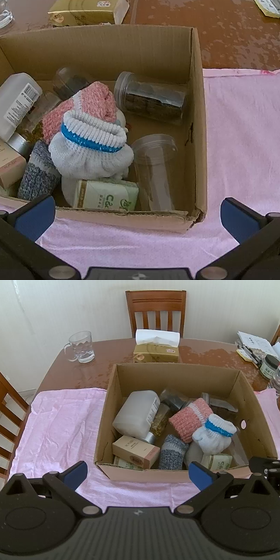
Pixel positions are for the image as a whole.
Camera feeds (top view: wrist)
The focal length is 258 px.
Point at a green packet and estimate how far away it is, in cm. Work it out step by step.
Position in the image: (106, 195)
Endpoints: (75, 192), (137, 195)
Apparent span = √((137 - 75)² + (195 - 192)²) = 62 px
True span ≈ 6.4 cm
Distance from the camera = focal length × true span / apparent span = 258 × 6.4 / 62 = 26.6 cm
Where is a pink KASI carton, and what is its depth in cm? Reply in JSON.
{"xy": [0, 160], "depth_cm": 28.6}
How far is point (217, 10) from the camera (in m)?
0.477
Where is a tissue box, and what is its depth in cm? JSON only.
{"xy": [89, 5], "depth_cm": 41.5}
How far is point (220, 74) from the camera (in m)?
0.383
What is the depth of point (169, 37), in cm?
30.0
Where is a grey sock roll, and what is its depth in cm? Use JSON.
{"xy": [37, 174], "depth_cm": 26.9}
